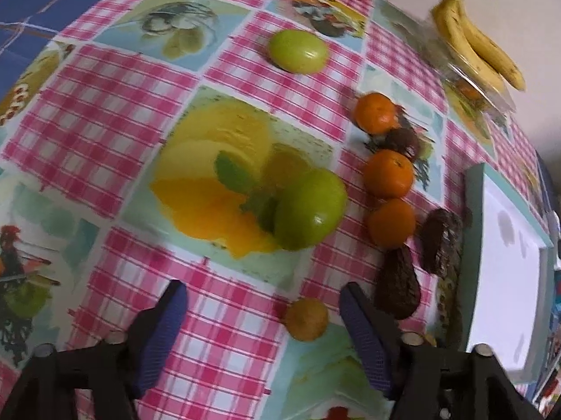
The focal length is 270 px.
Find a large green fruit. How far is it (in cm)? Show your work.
Pixel: (311, 205)
Edge pixels: (276, 239), (341, 180)
Size in pixels = sqrt((341 - 276)**2 + (239 - 180)**2) = 88 px
Physical size ~ 5.1 cm
Depth = focal length * physical size / size in pixels = 270 * 5.1 / 88 = 15.6 cm
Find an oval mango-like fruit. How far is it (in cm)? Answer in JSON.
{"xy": [294, 51], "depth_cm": 18.1}
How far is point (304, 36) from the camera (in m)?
0.179
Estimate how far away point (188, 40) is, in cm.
19.2
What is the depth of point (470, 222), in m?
0.206
